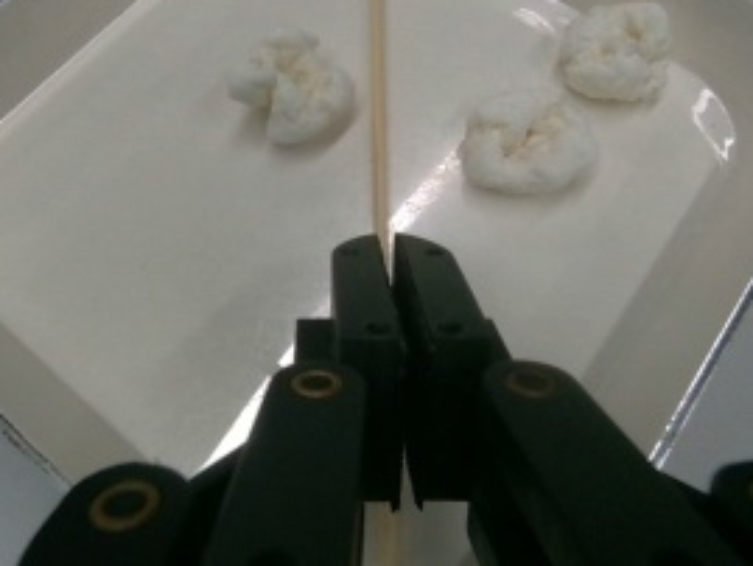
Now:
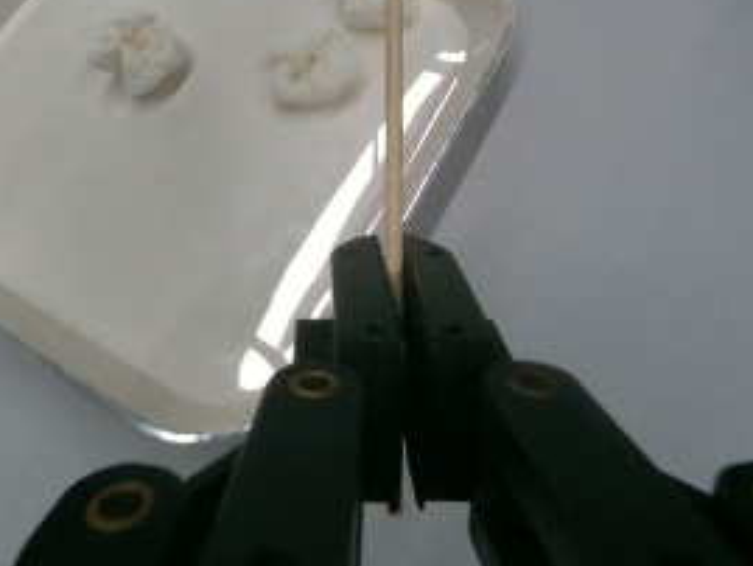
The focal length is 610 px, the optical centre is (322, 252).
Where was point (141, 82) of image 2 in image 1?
[296, 128]
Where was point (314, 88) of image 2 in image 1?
[537, 172]
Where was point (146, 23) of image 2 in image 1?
[308, 49]
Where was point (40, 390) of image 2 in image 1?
hidden
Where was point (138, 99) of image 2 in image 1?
[281, 147]
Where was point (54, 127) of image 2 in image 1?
[162, 166]
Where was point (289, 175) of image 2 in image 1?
[484, 285]
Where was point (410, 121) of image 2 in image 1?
[656, 236]
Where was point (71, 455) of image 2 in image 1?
out of view
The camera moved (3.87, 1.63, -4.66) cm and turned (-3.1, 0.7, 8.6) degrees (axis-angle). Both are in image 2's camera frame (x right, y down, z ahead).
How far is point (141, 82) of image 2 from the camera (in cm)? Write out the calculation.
In image 1: (296, 128)
Lens distortion: small
Without the rotation = (296, 128) rotated by (3.1, -0.7, -8.6) degrees = (267, 99)
Parallax in x = 267 - 141 = 126 px
Pixels from centre = 267 - 322 = -55 px
Depth = (focal length * move right - pixels from centre * move ahead) / parallax = (610 * 3.87 - (-55) * (-4.66)) / 126 = (2360.7 - 256.3) / 126 = 2104.4 / 126 = 16.7 cm
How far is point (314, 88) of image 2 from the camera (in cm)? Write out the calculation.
In image 1: (537, 172)
Lens distortion: small
Without the rotation = (537, 172) rotated by (3.1, -0.7, -8.6) degrees = (514, 108)
Parallax in x = 514 - 314 = 200 px
Pixels from centre = 514 - 322 = 192 px
Depth = (focal length * move right - pixels from centre * move ahead) / parallax = (610 * 3.87 - 192 * (-4.66)) / 200 = (2360.7 - (-894.72)) / 200 = 3255.42 / 200 = 16.3 cm
